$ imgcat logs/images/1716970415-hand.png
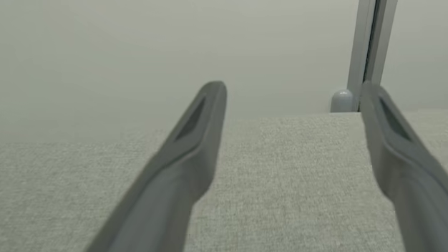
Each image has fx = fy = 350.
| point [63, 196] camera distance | 246mm |
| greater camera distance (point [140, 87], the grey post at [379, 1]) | point [140, 87] |
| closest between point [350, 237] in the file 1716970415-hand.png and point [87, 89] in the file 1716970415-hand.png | point [350, 237] in the file 1716970415-hand.png |
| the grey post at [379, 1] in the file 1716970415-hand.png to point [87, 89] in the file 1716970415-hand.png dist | 495mm |
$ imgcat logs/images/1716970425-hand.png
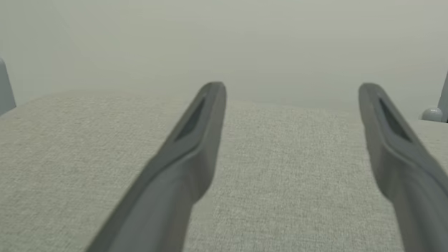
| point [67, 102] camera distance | 476mm |
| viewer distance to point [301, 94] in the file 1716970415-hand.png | 602mm |
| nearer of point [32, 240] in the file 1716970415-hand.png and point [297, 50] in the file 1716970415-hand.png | point [32, 240] in the file 1716970415-hand.png |
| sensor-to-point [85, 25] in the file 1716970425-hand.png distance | 780mm |
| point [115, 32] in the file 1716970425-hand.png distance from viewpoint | 769mm |
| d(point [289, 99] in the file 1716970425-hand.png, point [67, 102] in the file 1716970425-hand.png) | 413mm |
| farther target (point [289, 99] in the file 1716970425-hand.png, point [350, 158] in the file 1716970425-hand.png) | point [289, 99] in the file 1716970425-hand.png |
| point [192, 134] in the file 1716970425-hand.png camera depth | 89mm |
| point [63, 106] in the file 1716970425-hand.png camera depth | 463mm |
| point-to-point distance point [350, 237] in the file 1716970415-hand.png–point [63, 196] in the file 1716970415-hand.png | 174mm |
